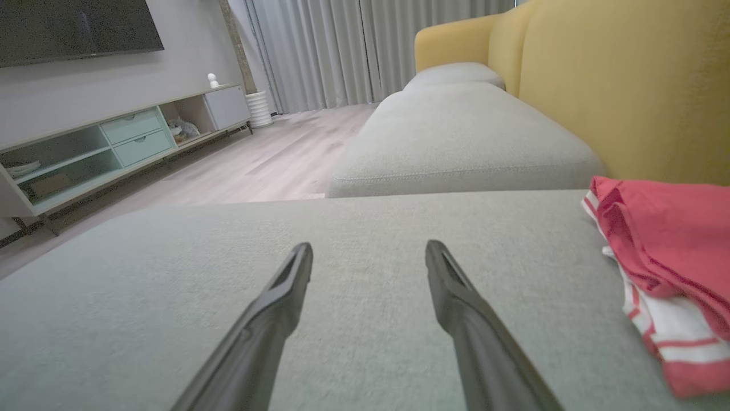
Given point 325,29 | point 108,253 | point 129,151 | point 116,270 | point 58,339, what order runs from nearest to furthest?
point 58,339
point 116,270
point 108,253
point 129,151
point 325,29

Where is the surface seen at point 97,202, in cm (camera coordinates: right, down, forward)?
(-181.2, -17.5, 183.7)

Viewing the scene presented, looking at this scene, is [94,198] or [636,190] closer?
[636,190]

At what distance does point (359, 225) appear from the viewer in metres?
0.32

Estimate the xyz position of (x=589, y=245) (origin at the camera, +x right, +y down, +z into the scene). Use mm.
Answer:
(193, 15, 238)

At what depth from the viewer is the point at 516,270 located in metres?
0.22

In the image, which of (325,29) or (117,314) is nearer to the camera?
(117,314)

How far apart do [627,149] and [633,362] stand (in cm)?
49.0

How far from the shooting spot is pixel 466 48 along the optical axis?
7.502ft

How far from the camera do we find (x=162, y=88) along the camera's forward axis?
232.2 centimetres

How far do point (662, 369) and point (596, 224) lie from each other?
155mm

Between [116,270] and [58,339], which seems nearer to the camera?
[58,339]

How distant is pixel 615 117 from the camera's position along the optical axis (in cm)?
50.4

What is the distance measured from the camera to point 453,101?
933 mm

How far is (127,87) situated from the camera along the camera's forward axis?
206.1cm

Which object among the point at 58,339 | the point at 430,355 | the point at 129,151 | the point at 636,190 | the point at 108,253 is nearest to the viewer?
the point at 430,355

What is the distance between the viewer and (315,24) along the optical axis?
323.3cm

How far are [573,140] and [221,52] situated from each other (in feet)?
11.44

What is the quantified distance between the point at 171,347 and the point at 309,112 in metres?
3.79

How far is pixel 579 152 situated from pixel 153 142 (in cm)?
245.1

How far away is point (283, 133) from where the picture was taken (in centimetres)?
276.2

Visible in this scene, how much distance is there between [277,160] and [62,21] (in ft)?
5.08

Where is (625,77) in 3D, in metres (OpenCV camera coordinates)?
(0.459, -0.265, 0.473)
